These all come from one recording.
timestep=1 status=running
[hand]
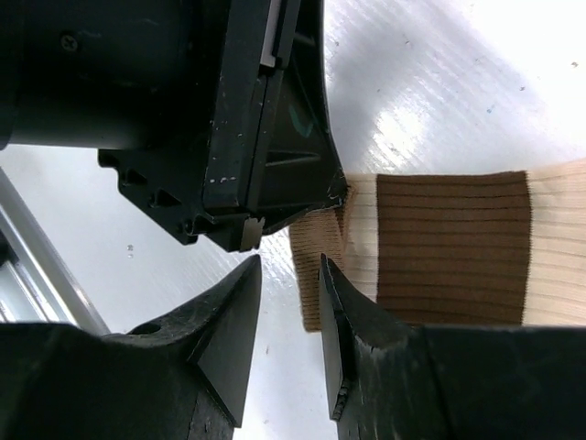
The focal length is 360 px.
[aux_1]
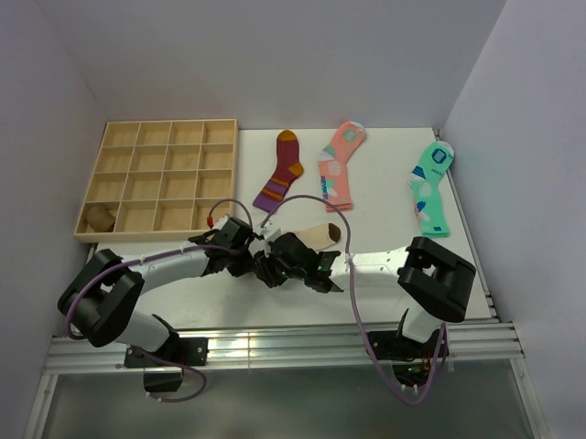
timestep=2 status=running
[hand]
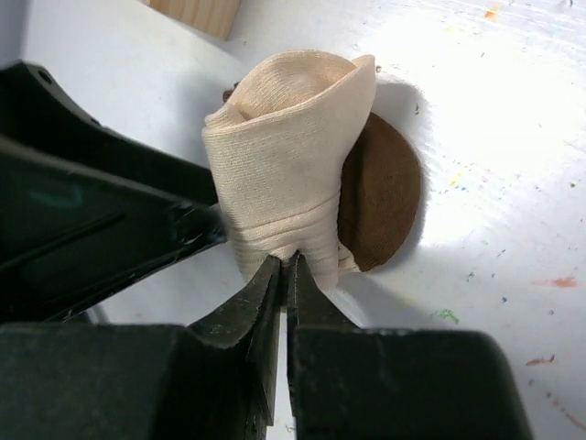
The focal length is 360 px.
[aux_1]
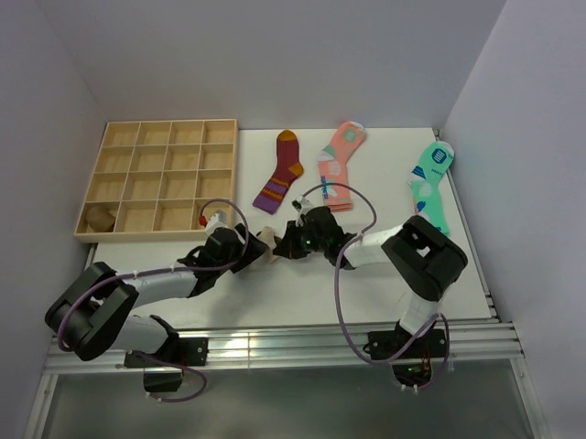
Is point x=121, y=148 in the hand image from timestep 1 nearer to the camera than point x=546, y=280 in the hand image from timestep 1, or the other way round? Point x=121, y=148 in the hand image from timestep 1
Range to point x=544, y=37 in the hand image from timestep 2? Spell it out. One hundred fourteen millimetres
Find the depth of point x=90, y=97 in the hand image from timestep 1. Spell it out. Seventy millimetres
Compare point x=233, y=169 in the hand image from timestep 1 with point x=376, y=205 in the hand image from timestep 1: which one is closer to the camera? Point x=233, y=169 in the hand image from timestep 1
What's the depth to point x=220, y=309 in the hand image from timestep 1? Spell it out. Eighty-seven millimetres
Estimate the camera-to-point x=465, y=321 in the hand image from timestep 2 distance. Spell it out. One hundred thirty-two millimetres
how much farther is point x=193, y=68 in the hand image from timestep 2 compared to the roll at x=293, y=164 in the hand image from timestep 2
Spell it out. One hundred five millimetres
